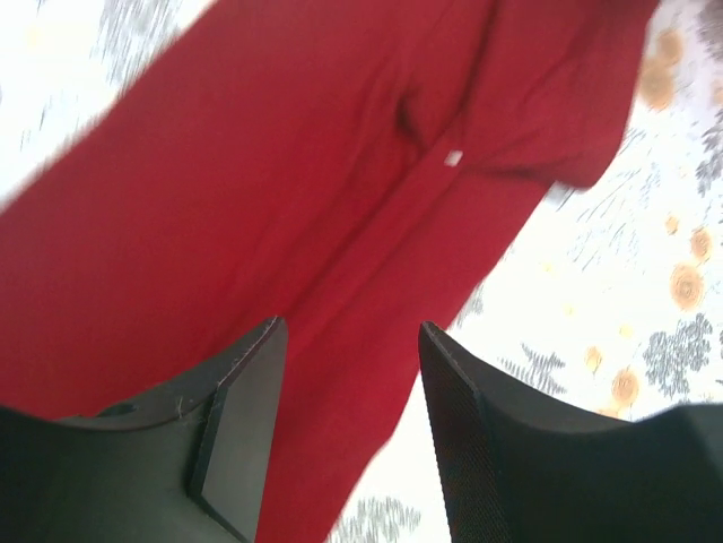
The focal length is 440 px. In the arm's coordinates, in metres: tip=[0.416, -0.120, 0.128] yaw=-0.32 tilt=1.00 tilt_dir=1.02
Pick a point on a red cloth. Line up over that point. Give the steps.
Red cloth: at (267, 178)
Where the gripper would land: (286, 322)
Error right in the picture ≈ -0.013 m
Error up in the picture ≈ 0.082 m
Picture right, in the arm's axes = (cos(yaw), sin(yaw)) = (cos(-0.32), sin(-0.32)) = (0.949, -0.315)
Picture up, in the arm's axes = (-sin(yaw), cos(yaw)) = (0.315, 0.949)
Move = error right × picture right + error up × picture up = -0.013 × (0.949, -0.315) + 0.082 × (0.315, 0.949) = (0.013, 0.082) m
New position = tip + move = (0.416, -0.120) + (0.013, 0.082) = (0.429, -0.038) m
Length of the move = √(0.013² + 0.082²) = 0.083 m
Already lined up (within 0.02 m)? 0.083 ≥ 0.02, so no
